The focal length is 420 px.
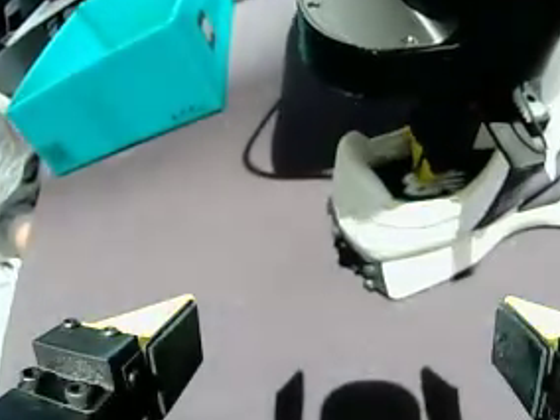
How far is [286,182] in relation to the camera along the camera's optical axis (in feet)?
1.34

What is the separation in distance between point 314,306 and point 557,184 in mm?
202

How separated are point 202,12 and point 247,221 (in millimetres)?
325

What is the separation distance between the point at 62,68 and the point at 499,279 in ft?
2.36

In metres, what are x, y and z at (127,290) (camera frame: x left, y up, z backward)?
(0.158, -0.086, -0.405)

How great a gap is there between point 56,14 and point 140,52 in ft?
6.49

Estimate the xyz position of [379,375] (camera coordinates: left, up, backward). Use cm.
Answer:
(-6.4, -11.8, -27.0)

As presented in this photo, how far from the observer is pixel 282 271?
35.1 centimetres

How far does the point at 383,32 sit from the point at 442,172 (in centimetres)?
13.0

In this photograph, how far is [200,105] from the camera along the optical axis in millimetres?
518

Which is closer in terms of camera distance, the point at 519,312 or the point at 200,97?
the point at 519,312

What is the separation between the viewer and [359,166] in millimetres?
251

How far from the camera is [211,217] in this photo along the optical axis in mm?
420

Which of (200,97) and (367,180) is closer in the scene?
(367,180)

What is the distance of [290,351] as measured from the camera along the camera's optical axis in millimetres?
307

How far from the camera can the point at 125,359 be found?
73mm

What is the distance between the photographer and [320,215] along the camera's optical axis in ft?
1.22

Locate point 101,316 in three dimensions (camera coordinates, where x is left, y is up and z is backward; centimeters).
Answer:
(18.7, -11.4, -39.8)

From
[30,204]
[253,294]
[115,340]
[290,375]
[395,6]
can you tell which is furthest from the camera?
[30,204]

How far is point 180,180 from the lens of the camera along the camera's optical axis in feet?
1.55

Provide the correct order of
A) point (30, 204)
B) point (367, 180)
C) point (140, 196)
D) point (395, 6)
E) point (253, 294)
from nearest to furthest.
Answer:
point (395, 6), point (367, 180), point (253, 294), point (140, 196), point (30, 204)

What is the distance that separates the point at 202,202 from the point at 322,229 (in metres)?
0.14

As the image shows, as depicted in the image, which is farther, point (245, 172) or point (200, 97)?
point (200, 97)
